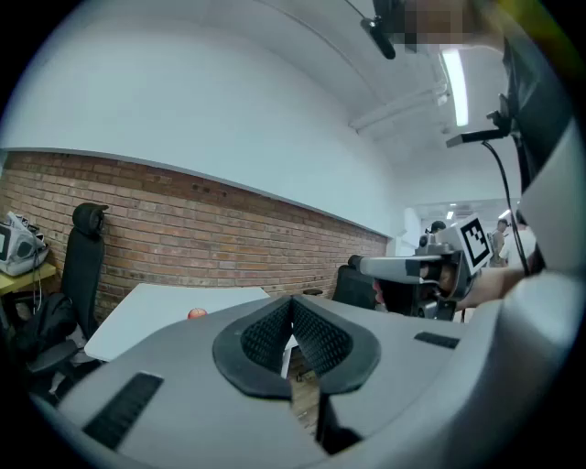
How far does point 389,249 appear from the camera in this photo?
246.3 cm

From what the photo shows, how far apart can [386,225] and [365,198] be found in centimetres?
91.4

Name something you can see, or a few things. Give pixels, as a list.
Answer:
- table [155, 315]
- apple [196, 313]

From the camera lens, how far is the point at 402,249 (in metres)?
2.64

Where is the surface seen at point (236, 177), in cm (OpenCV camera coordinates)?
(-32.1, -31.7, 73.0)

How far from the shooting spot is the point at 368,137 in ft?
5.93

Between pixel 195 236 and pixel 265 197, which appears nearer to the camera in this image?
pixel 195 236

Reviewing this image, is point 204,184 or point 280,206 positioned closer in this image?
point 204,184

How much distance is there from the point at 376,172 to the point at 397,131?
2.628 feet

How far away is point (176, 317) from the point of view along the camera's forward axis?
0.40 meters

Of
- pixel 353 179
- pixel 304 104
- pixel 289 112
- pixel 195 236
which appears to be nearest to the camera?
pixel 195 236

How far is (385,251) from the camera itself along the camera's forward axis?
2.50 metres

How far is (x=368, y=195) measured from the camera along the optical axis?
5.538 feet

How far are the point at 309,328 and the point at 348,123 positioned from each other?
7.086ft

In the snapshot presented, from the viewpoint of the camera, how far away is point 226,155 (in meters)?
0.69

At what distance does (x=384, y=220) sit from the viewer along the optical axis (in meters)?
2.05

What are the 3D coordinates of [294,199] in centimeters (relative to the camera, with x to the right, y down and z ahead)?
(1.1, -23.9, 97.4)

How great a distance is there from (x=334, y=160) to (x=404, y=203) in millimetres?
2209
